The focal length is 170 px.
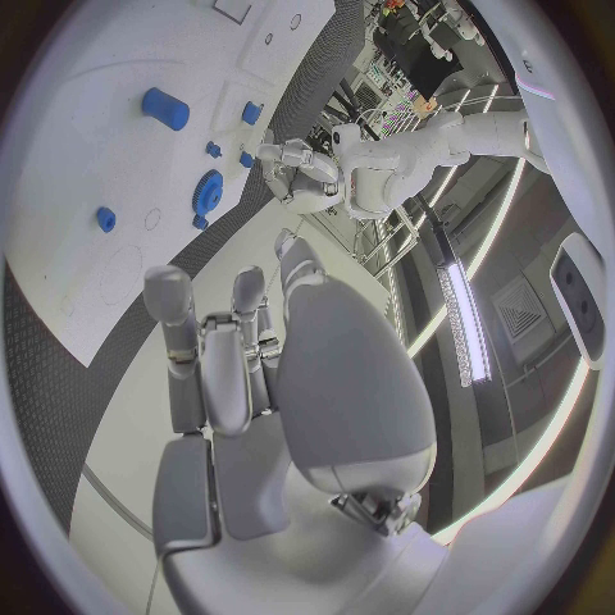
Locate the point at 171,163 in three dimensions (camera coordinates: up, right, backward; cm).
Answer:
(12.5, -14.1, -13.0)

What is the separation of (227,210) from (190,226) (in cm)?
13.6

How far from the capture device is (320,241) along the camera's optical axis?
47.98 inches

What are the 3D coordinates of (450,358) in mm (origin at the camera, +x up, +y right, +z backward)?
(-545, 2019, -1811)

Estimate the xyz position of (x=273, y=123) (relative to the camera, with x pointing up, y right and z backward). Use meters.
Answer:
(0.315, -0.060, -0.287)

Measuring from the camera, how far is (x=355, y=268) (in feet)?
4.142

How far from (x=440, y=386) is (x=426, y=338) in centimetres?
104.2

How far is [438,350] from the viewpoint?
2.018 meters

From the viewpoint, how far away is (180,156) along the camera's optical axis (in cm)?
13.7

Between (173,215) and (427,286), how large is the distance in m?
2.953

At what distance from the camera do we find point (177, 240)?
0.229 m

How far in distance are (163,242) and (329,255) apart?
112.0 cm

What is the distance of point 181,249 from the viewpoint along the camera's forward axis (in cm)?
25.5

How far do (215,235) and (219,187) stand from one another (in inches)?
7.01

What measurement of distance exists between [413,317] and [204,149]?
9.371 feet

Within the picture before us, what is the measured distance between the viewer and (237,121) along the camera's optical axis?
177mm

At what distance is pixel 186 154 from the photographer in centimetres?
14.3

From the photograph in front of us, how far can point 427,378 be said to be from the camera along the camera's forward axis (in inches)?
80.47
